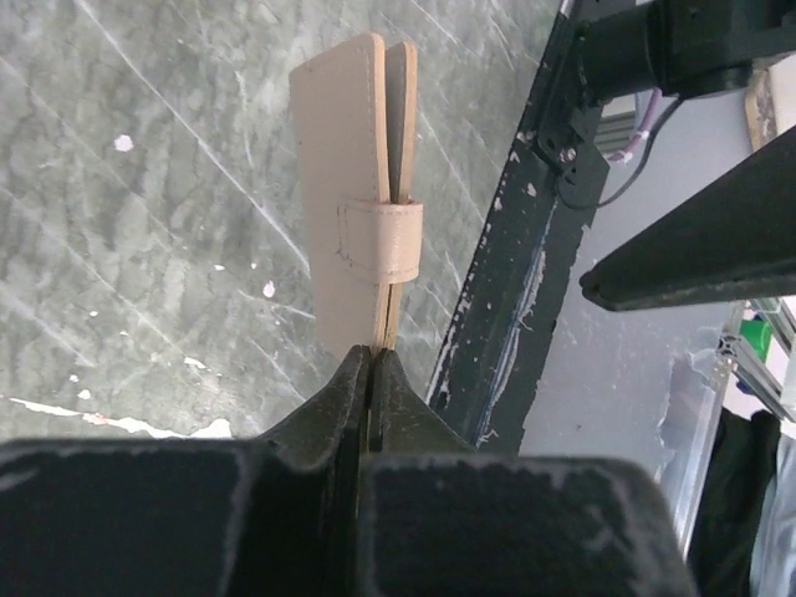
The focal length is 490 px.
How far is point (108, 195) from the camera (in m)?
0.211
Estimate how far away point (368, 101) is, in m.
0.123
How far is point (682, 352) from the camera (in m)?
0.594
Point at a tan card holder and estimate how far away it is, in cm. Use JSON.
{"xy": [355, 93], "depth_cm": 12.6}
